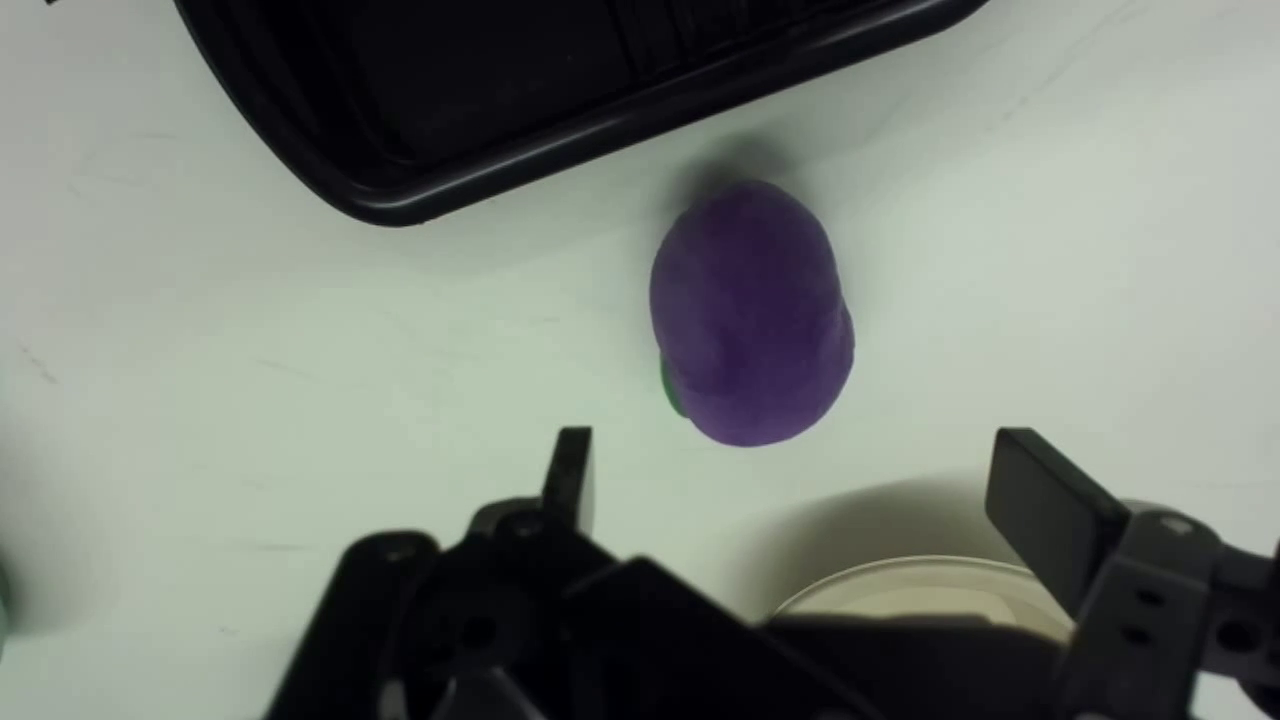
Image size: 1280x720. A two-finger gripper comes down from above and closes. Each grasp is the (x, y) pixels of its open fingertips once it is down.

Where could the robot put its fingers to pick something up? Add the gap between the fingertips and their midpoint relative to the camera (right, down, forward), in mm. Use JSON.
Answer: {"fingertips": [[618, 335], [893, 304]], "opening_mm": 88, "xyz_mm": [34, -14, 236]}

